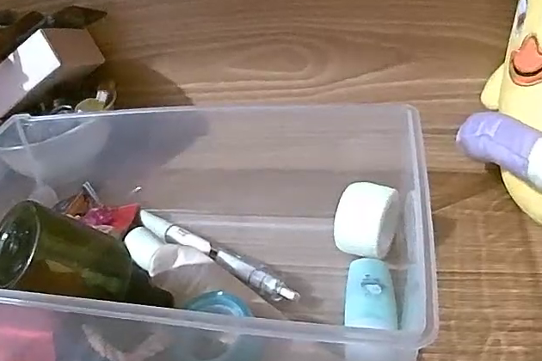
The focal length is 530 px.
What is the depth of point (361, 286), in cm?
24.9
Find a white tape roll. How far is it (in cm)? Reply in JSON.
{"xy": [369, 208], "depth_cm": 26.2}
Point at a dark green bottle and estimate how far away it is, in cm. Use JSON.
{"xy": [40, 250], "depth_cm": 20.5}
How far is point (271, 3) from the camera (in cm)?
35.5
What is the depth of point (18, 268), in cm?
20.3
